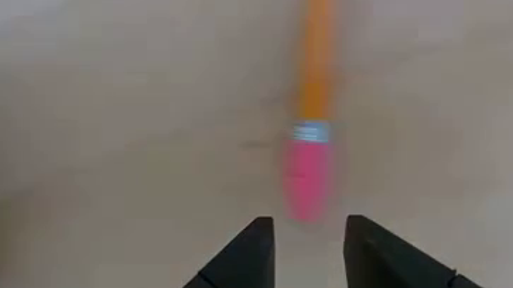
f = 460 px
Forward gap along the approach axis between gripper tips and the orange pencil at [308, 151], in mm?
32 mm
